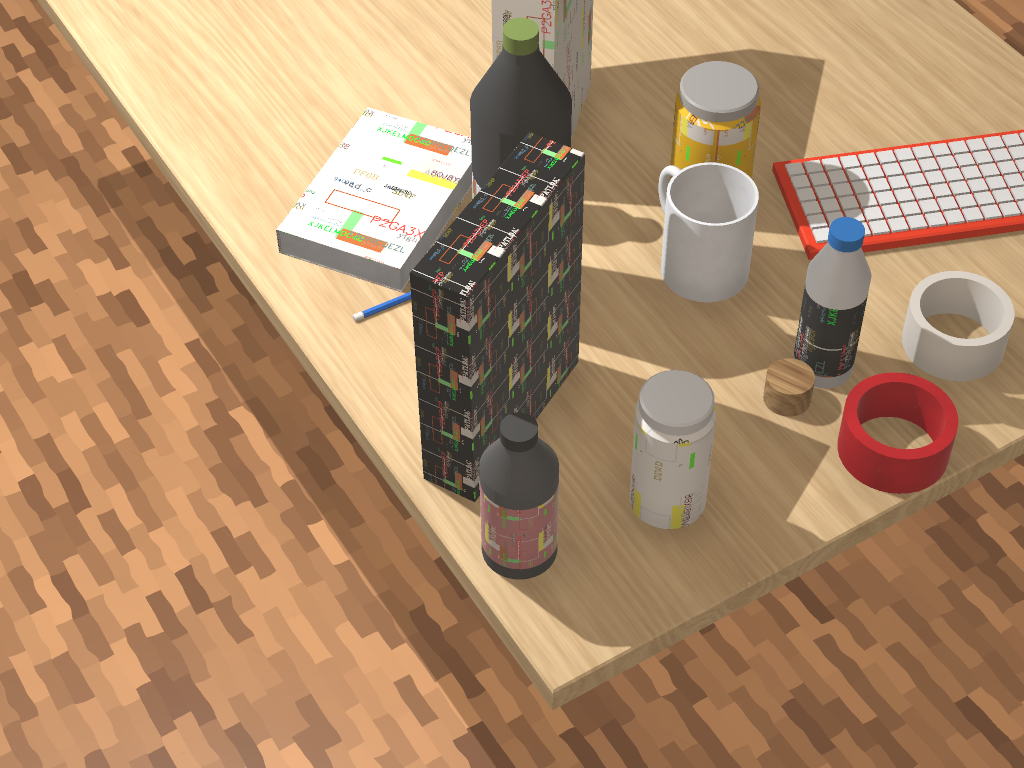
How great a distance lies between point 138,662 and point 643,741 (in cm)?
63.7

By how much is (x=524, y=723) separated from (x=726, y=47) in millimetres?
848

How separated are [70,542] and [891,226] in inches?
47.43

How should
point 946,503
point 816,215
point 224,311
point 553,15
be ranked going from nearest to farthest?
point 553,15
point 816,215
point 946,503
point 224,311

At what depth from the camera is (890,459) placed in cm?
158.8

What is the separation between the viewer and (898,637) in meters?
2.355

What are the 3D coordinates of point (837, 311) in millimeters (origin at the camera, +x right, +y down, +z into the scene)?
(283, -63, 1622)

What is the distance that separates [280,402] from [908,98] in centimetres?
104.0

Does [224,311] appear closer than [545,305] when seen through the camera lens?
No

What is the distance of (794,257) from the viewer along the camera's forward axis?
5.936ft

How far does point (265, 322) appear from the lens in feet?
8.906

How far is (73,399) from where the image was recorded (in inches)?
103.18

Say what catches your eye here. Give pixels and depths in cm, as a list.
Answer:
- box (498, 309): 148.8 cm
- book (380, 199): 181.9 cm

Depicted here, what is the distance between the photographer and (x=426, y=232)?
179.8 centimetres

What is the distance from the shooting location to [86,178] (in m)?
2.917

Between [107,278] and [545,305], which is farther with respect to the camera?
[107,278]

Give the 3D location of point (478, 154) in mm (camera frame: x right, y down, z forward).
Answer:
(-29, -200, 1623)

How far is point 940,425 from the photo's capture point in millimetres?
1633
